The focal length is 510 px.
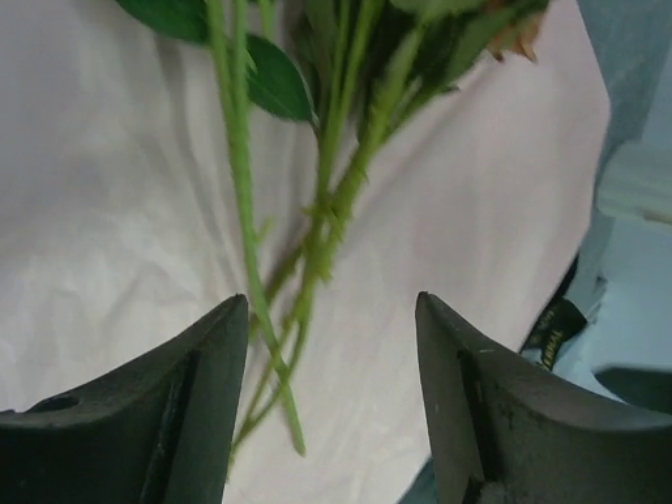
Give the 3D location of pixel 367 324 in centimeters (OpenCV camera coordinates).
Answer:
(1.8, 4.3, 30.4)

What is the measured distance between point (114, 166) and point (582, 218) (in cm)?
43.3

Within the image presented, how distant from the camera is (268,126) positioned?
19.7cm

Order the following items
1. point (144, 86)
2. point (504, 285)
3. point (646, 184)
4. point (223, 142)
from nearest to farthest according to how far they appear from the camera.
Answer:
point (144, 86) → point (223, 142) → point (504, 285) → point (646, 184)

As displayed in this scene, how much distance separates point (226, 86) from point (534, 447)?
123 mm

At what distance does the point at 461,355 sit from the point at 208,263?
129 millimetres

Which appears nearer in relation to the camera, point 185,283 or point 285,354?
point 185,283

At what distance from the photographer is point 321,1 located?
0.157m

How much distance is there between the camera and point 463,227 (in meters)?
0.332

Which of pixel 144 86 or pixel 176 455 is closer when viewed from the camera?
pixel 176 455

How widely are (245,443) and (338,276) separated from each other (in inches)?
3.93

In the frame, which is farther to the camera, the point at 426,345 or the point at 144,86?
the point at 144,86

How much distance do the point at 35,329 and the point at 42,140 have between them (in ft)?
0.200

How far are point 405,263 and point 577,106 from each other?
0.200m

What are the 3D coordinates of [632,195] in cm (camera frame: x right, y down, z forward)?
(30.1, -5.8, 51.4)

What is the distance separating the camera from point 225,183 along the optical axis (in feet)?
0.632

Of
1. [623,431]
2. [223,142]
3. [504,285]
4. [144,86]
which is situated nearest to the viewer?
[623,431]

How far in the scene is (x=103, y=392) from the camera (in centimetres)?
7.9

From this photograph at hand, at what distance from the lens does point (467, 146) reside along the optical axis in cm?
30.3

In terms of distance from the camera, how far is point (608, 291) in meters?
0.754

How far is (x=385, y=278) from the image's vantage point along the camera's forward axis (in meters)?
0.295

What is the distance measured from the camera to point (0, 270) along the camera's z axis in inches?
5.81

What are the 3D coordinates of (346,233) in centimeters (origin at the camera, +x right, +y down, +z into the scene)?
(0.5, -1.0, 25.6)
